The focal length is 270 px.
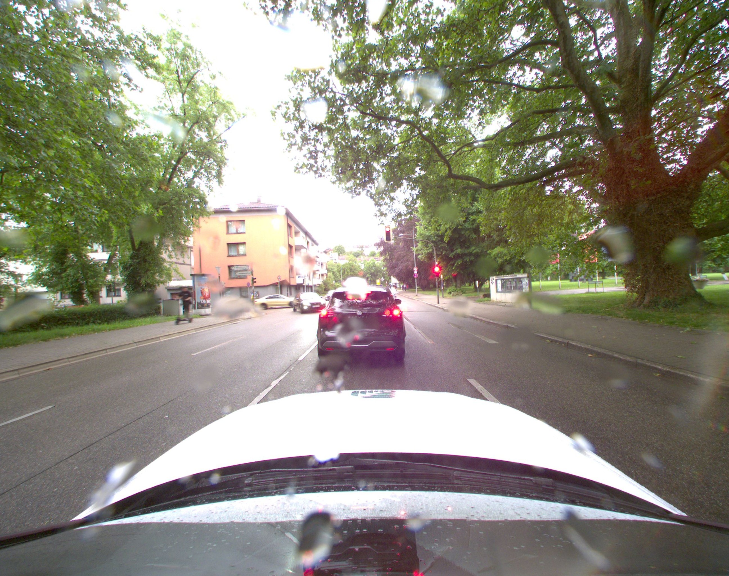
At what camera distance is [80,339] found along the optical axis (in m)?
9.90

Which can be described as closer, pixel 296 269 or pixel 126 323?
pixel 126 323

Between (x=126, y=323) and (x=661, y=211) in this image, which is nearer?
(x=661, y=211)

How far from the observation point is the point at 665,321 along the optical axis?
24.8ft

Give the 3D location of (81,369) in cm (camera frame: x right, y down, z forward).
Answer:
(-662, 190, 628)

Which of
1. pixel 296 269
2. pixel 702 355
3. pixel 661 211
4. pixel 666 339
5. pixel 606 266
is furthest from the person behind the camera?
pixel 296 269

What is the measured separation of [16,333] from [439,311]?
1962 cm

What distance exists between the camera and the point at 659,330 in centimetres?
701

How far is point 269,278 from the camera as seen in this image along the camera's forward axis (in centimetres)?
3386

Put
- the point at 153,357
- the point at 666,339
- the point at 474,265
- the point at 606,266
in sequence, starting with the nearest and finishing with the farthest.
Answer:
1. the point at 666,339
2. the point at 153,357
3. the point at 606,266
4. the point at 474,265

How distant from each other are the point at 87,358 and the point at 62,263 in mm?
16680

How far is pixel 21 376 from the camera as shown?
6.18m

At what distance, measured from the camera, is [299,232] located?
144 ft

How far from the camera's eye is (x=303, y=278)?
3983 centimetres

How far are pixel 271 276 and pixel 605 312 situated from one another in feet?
104

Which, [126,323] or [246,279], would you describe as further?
[246,279]

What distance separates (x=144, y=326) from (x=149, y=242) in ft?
20.4

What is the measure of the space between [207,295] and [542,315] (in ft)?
72.4

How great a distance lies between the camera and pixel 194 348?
26.8 ft

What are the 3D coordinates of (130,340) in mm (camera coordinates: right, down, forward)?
(-8362, 1860, 9532)

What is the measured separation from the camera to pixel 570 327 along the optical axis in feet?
27.1

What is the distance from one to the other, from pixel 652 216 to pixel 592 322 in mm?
4191

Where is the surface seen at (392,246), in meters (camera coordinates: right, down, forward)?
(5.46, -9.31, 64.22)
